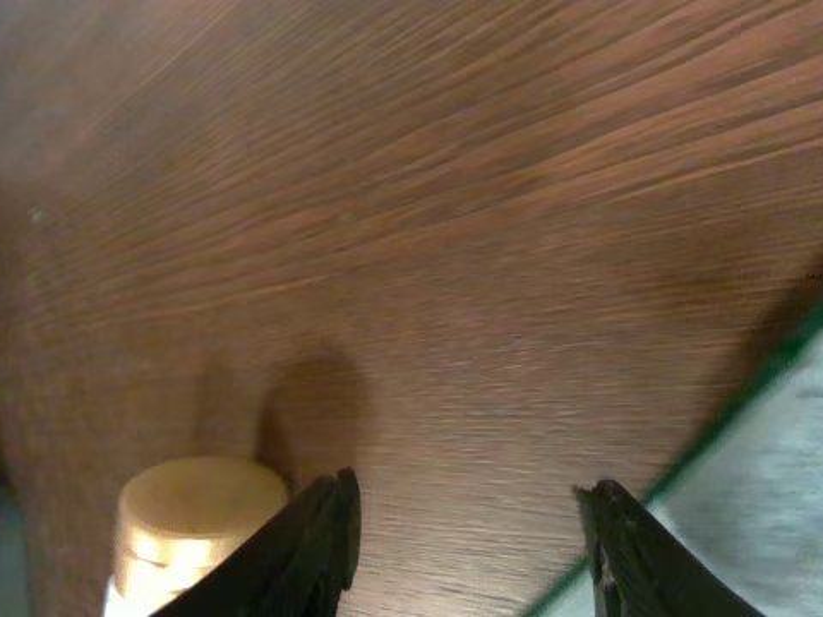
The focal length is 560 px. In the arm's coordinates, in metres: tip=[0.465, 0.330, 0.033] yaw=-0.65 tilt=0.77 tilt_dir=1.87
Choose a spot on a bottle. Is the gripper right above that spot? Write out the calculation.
Bottle: pixel (198, 503)
Spot straight below the gripper: (565, 461)
Gap right in the picture ≈ -0.102 m
Gap up in the picture ≈ -0.023 m
Picture right, in the arm's axes = (cos(yaw), sin(yaw)) = (cos(-0.65), sin(-0.65)) = (0.796, -0.605)
Picture up, in the arm's axes = (-sin(yaw), cos(yaw)) = (0.605, 0.796)
Move = gap right · picture right + gap up · picture up = -0.102 · (0.796, -0.605) + (-0.023) · (0.605, 0.796) = (-0.095, 0.043) m
New position = tip + move = (0.465, 0.330) + (-0.095, 0.043) = (0.370, 0.373) m
Distance to move = √((-0.095)² + 0.043²) = 0.104 m
Lined up (within 0.02 m)? 0.104 ≥ 0.02, so no
